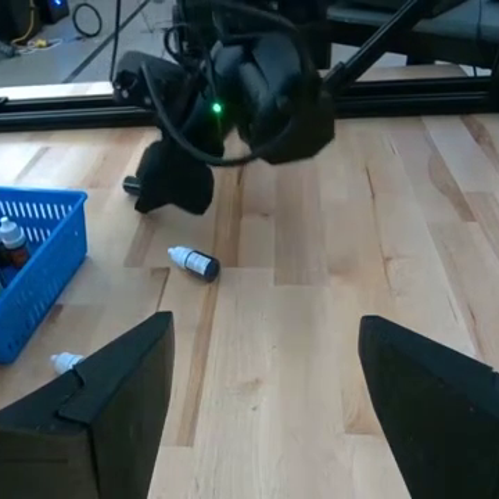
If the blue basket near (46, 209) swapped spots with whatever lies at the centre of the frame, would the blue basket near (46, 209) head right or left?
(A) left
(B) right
(B) right
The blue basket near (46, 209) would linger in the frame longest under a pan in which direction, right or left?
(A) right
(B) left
(B) left
